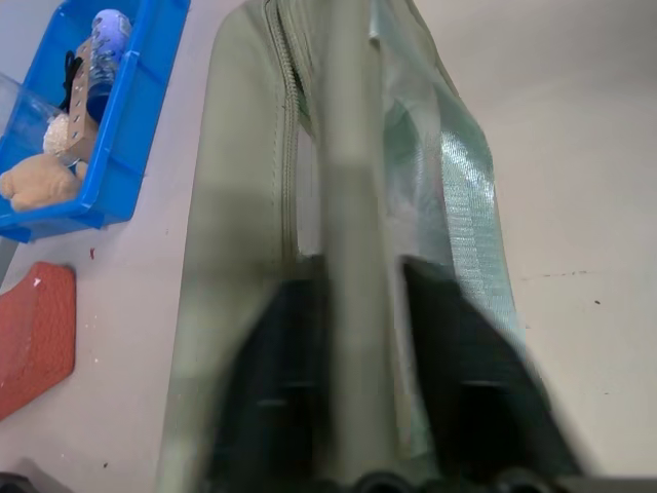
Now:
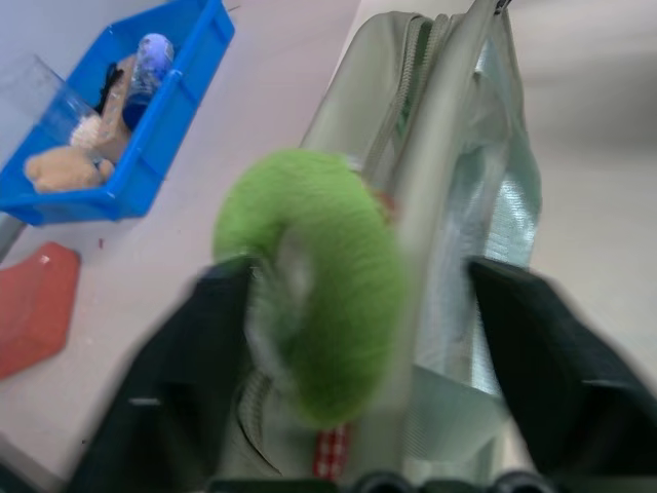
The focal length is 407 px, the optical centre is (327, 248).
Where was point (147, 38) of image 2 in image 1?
[98, 16]
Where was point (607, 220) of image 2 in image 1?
[650, 160]
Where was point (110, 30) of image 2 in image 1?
[61, 12]
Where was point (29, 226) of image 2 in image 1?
[20, 244]
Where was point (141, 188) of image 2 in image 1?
[119, 190]
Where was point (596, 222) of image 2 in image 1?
[637, 164]
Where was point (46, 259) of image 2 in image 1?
[37, 281]
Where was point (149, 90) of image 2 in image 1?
[110, 78]
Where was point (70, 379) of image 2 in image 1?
[85, 402]
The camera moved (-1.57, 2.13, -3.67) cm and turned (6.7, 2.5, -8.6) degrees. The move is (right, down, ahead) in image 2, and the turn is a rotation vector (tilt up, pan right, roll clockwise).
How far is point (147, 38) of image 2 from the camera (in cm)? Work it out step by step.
In image 1: (98, 16)
Lens distortion: small
With the camera's turn undone = (98, 16) rotated by (-6.7, -2.5, 8.6) degrees = (122, 40)
Disparity in x = 122 - 147 = -25 px
Pixels from centre = 122 - 327 = -205 px
Depth = (focal length * move right - pixels from centre * move ahead) / disparity = (407 * (-1.57) - (-205) * (-3.67)) / (-25) = (-638.99 - 752.35) / (-25) = -1391.34 / (-25) = 55.7 cm
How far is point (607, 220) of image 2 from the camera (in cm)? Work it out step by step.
In image 1: (650, 160)
Lens distortion: too large to triangulate
Estimated depth: about 24.9 cm
